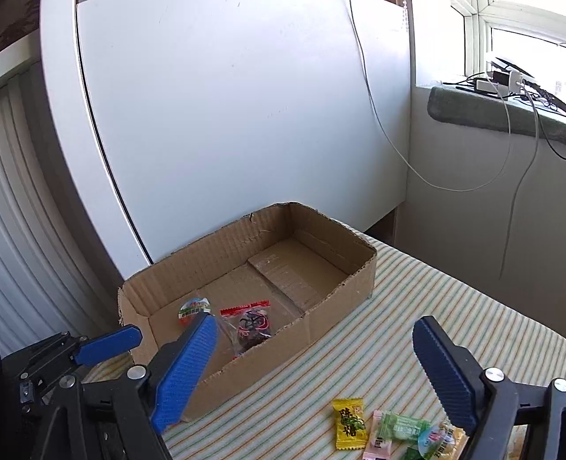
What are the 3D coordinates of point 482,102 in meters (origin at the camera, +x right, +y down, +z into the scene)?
(0.396, -0.272, 0.398)

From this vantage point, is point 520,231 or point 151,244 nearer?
point 151,244

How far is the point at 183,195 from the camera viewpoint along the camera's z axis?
11.94 inches

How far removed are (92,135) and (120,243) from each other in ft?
0.394

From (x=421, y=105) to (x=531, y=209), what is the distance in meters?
0.341

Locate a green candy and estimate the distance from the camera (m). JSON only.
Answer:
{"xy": [401, 427], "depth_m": 0.158}

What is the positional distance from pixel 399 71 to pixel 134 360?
0.649 m

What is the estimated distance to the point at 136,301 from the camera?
0.941 ft

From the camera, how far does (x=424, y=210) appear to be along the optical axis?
2.092 ft

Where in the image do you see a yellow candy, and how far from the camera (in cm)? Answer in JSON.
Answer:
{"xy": [348, 417], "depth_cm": 17.6}

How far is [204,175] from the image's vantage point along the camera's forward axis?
31.2 cm

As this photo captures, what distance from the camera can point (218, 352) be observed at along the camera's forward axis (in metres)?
0.251

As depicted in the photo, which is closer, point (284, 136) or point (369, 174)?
point (284, 136)

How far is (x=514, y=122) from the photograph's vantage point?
1.166 feet

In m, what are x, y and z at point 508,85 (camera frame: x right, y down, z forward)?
(0.476, -0.330, 0.372)

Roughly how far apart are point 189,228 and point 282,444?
0.257m

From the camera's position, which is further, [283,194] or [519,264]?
[519,264]

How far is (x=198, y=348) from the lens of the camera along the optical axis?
8.9 centimetres

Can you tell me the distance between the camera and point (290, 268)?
13.37 inches
